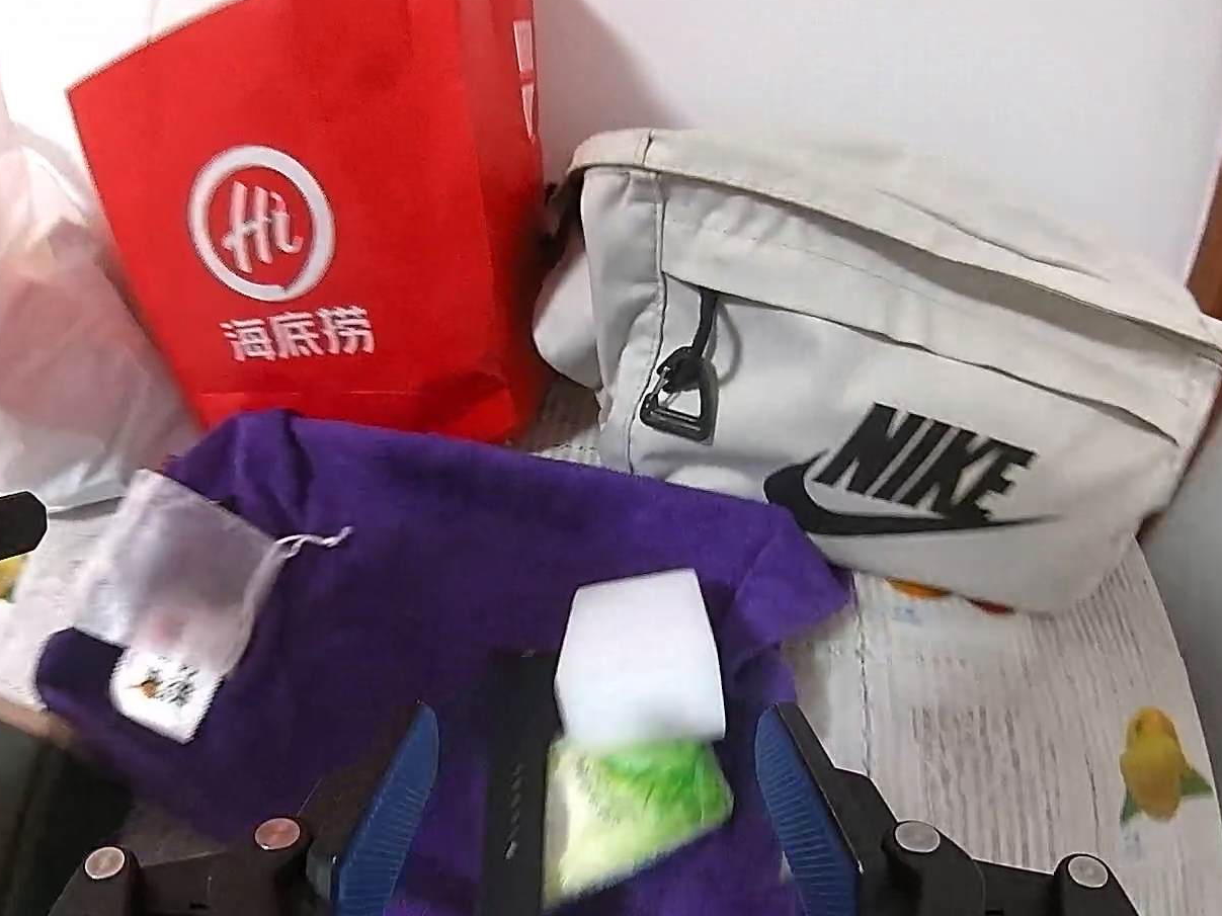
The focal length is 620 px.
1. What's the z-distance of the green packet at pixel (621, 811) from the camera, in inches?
~7.6 in
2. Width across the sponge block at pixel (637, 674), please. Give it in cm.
~5.2 cm
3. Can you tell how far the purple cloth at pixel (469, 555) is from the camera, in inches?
~11.7 in
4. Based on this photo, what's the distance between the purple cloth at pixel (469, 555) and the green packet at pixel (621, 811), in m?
~0.150 m
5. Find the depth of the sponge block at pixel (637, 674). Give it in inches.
~7.6 in
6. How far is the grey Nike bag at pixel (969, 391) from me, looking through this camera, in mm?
~211 mm
